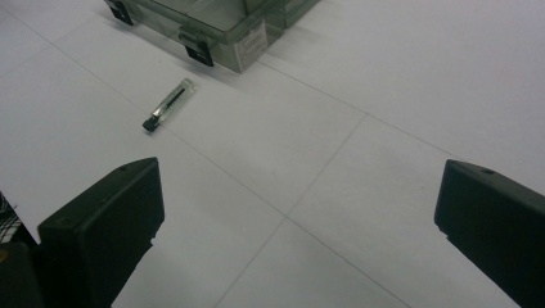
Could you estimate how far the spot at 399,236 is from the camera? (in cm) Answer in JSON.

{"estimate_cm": 15.5}

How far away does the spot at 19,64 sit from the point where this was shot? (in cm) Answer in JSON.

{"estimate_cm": 27.3}

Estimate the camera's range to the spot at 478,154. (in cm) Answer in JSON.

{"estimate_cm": 17.3}

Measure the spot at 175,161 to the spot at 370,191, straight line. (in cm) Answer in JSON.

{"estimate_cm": 13.2}

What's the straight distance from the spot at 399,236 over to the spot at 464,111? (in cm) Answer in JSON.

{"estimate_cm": 10.4}

